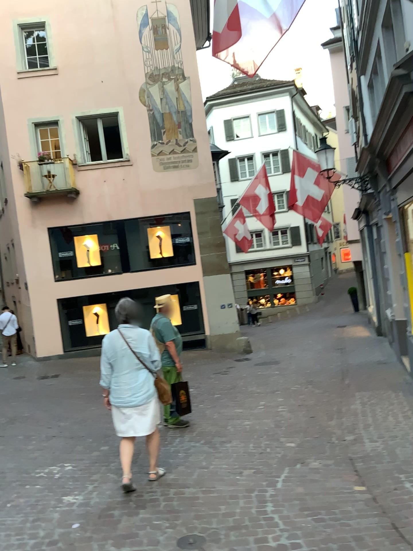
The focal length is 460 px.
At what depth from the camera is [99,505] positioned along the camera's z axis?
11.7ft

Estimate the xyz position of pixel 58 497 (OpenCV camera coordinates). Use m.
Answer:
(-1.22, 1.88, 3.80)

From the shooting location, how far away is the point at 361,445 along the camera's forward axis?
4.49m

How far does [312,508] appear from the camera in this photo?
327 cm

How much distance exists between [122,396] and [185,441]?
1.30m

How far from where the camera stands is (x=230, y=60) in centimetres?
445

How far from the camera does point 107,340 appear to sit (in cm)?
397

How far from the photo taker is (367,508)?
3.20m

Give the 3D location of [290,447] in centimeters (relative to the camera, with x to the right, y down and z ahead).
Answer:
(85, 178, 460)

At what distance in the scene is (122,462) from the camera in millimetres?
3875

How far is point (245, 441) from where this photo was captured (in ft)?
15.9

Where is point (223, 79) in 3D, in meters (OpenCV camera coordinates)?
(0.19, -1.96, 4.75)

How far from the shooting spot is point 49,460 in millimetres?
4711

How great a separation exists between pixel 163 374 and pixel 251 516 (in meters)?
1.44
